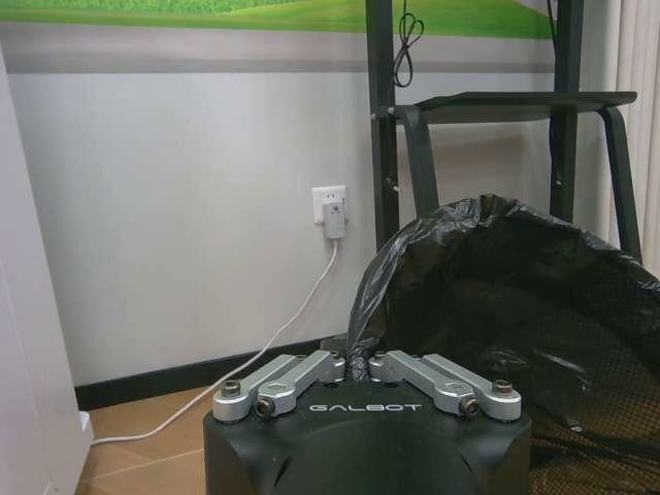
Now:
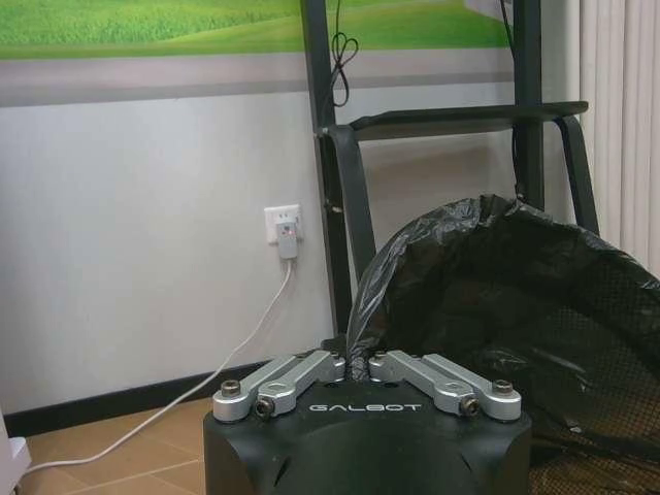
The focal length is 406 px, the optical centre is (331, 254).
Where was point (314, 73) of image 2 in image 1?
[376, 54]
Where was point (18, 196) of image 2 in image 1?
[69, 167]
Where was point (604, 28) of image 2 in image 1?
[644, 23]
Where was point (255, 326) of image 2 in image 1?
[298, 306]
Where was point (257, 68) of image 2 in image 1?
[312, 46]
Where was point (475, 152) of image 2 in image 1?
[511, 140]
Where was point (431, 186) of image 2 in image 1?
[470, 172]
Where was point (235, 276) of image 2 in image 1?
[282, 256]
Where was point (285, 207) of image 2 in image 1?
[333, 188]
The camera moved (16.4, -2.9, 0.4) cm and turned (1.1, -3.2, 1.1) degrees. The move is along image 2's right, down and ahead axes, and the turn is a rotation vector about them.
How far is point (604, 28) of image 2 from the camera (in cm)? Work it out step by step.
Match in image 1: (644, 23)
Lens distortion: small
Without the rotation = (644, 23) rotated by (-1.1, 3.2, -1.1) degrees = (673, 17)
Shift in x = 673 - 604 = 69 px
Pixels from centre = 673 - 331 = 342 px
Depth = (focal length * move right - pixels from centre * move ahead) / shift = (406 * 16.4 - 342 * 0.4) / 69 = (6658.4 - 136.8) / 69 = 6521.6 / 69 = 94.5 cm
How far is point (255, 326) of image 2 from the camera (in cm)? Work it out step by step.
Match in image 1: (298, 306)
Lens distortion: small
Without the rotation = (298, 306) rotated by (-1.1, 3.2, -1.1) degrees = (322, 314)
Shift in x = 322 - 255 = 67 px
Pixels from centre = 322 - 331 = -9 px
Depth = (focal length * move right - pixels from centre * move ahead) / shift = (406 * 16.4 - (-9) * 0.4) / 67 = (6658.4 - (-3.6)) / 67 = 6662 / 67 = 99.4 cm
